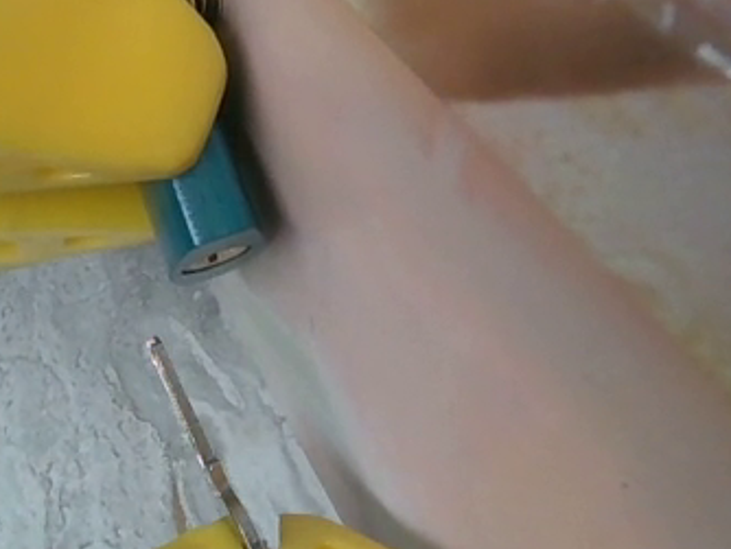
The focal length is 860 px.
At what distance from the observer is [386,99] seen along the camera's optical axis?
70 mm

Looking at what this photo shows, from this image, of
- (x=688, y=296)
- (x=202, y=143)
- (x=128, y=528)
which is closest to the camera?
(x=688, y=296)

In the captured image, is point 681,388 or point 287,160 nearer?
point 681,388

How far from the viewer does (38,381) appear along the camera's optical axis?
0.726 ft

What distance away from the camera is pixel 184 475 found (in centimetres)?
19.9

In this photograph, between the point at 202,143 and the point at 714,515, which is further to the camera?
the point at 202,143

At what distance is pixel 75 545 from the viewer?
0.644 ft

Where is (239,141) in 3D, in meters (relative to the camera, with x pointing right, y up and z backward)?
(-0.014, 0.015, -0.096)

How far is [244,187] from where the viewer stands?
0.091 metres

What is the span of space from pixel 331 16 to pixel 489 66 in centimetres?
2.2

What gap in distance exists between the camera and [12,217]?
9.7 centimetres

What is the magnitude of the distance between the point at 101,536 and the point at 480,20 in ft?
0.576

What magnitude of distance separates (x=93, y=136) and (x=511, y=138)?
0.040 meters

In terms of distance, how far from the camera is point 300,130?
84 mm

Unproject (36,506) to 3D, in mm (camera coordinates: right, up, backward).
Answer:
(-81, -57, -203)

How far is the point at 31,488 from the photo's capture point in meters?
0.206

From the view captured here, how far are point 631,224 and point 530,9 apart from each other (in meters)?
0.013

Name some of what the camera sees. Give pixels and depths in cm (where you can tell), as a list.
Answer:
- pink box (532,375)
- padlock (213,228): 8.8 cm
- key (204,451)
